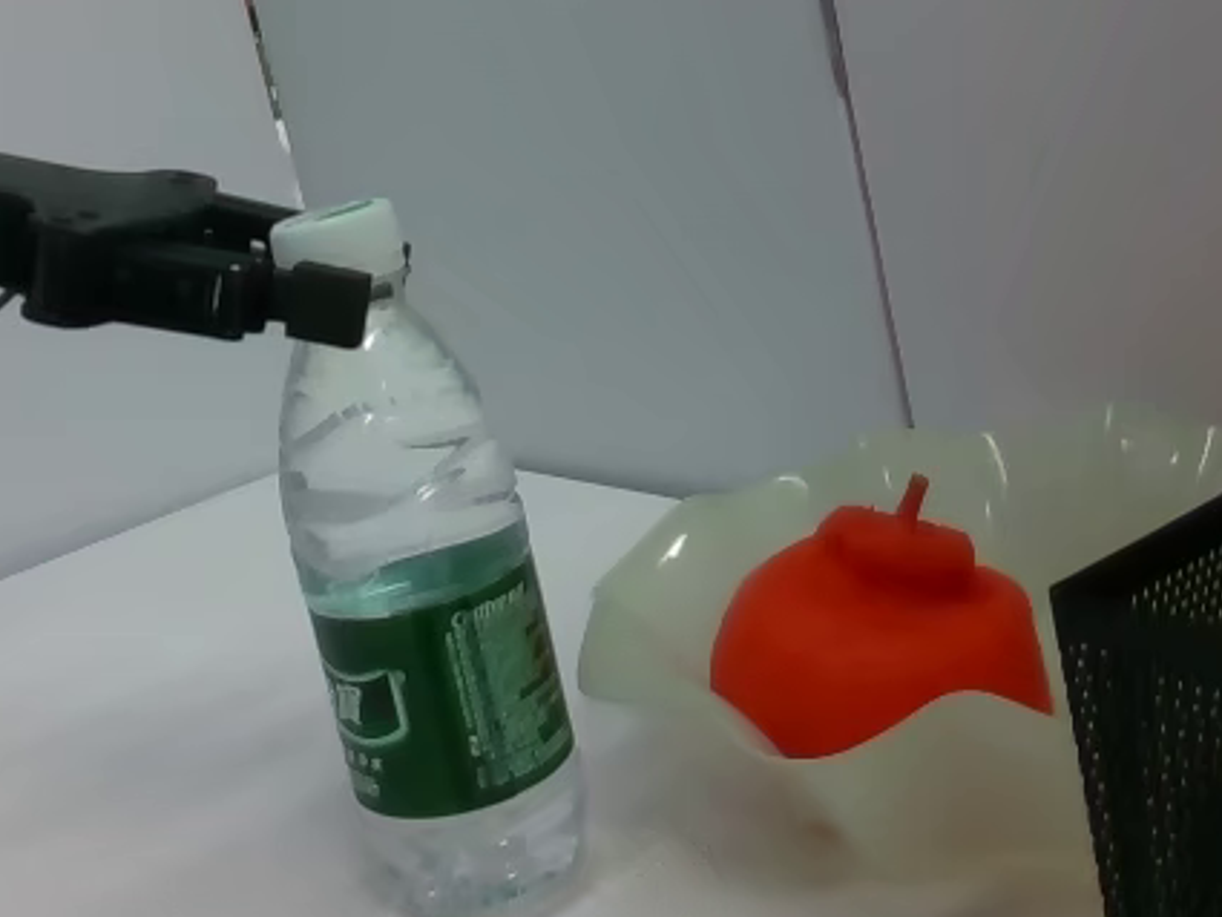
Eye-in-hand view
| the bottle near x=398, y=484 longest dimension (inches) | 7.0 |
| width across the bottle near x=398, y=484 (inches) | 2.2 |
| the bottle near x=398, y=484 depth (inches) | 16.7 |
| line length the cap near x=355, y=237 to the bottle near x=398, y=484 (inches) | 2.4 |
